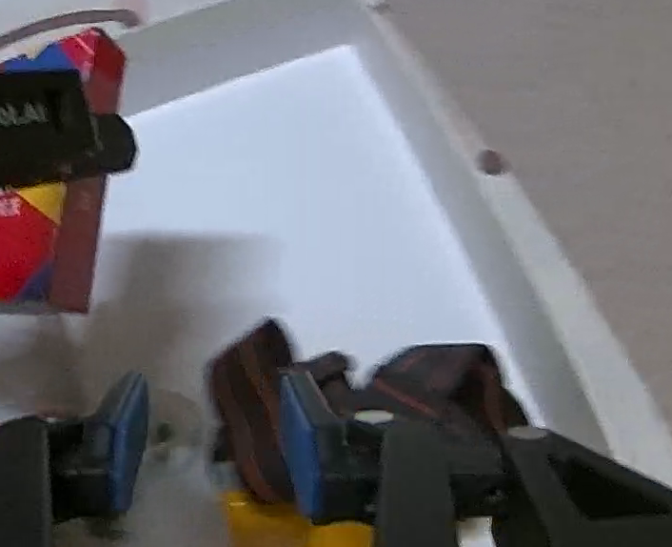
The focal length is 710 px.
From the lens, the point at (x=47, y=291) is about 19.4 cm away.
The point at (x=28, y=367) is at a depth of 28.6 cm.
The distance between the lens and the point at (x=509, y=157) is 34.2 cm.
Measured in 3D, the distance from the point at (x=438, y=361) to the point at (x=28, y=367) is 17.8 cm.
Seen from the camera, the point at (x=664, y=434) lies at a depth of 23.3 cm.
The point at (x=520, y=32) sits 38.7 cm from the camera.
